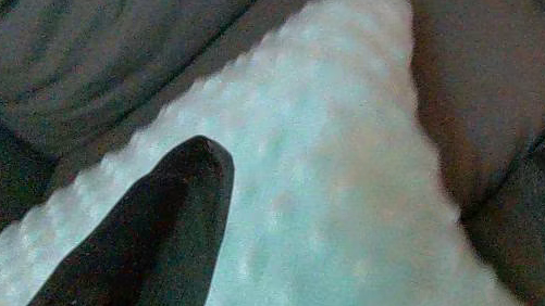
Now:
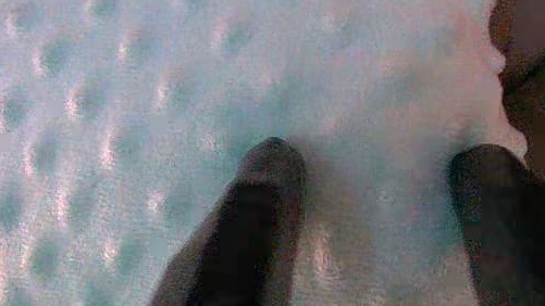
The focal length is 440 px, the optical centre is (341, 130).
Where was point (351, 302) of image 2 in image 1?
out of view
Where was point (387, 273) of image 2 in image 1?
out of view
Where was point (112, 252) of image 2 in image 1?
out of view
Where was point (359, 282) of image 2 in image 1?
out of view
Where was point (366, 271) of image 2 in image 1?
out of view
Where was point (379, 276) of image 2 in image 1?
out of view
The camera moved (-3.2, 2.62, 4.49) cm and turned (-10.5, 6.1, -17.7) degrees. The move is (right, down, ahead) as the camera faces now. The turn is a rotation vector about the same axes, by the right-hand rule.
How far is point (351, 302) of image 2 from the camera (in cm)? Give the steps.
Same point in image 1: out of view, so can't triangulate
Depth by eye ≈ 9.9 cm
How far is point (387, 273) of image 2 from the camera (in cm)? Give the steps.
Same point in image 1: out of view, so can't triangulate
Depth by eye ≈ 10.0 cm
